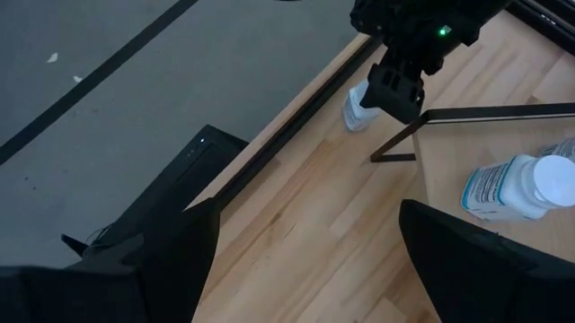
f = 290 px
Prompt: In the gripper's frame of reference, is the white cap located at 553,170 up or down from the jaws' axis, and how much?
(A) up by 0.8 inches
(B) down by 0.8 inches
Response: B

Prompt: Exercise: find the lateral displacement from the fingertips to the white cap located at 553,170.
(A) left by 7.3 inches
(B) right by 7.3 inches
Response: B

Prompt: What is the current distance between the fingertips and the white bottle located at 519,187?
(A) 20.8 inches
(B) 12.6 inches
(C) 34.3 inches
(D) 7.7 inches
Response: D

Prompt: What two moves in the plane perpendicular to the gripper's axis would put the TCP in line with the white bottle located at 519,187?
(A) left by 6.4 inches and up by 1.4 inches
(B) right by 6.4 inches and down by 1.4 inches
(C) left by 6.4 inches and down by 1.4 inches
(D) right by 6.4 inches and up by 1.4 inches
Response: B

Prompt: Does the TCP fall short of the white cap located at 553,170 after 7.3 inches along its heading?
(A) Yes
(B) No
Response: B

